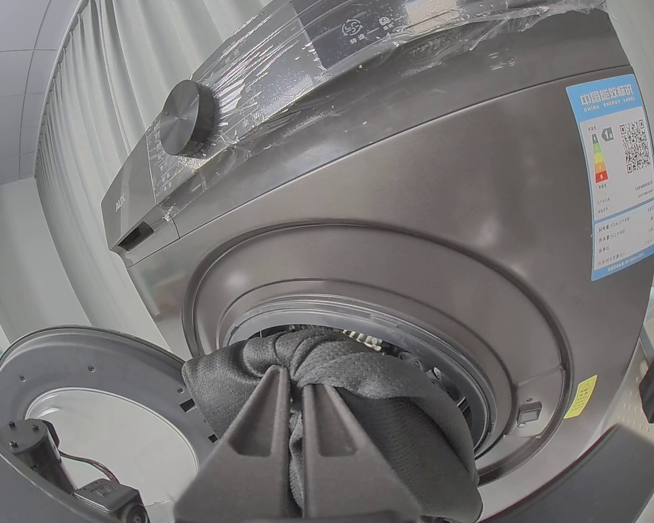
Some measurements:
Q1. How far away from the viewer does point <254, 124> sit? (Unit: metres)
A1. 0.12m

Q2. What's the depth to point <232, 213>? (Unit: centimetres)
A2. 17cm

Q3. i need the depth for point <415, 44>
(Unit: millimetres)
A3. 82mm

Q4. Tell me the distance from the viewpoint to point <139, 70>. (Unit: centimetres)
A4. 65cm

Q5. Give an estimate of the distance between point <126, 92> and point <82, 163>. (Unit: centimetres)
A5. 95cm

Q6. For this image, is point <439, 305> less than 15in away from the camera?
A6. Yes

